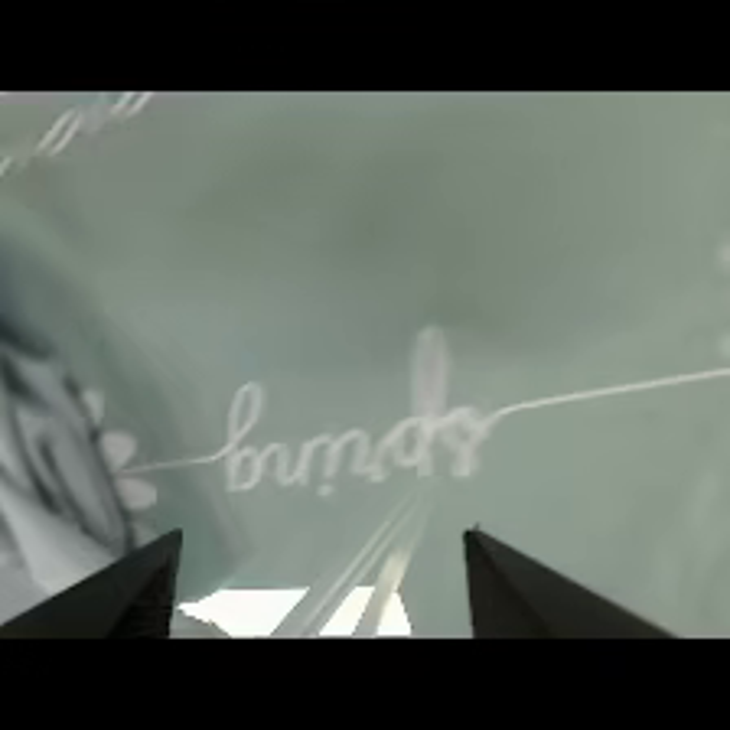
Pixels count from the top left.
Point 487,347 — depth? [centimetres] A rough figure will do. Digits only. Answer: 22
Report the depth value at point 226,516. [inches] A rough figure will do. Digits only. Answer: 11
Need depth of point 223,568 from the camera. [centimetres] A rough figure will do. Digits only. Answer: 30
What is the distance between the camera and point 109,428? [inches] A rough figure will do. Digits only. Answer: 12
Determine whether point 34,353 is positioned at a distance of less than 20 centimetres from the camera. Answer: no
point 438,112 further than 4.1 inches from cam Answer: yes
